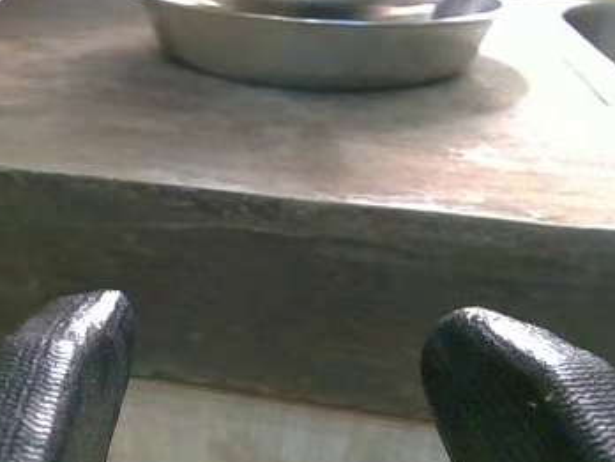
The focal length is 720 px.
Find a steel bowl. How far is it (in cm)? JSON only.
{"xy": [396, 50], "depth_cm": 30.4}
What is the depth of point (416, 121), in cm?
28.6
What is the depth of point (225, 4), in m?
0.31
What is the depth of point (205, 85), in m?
0.32
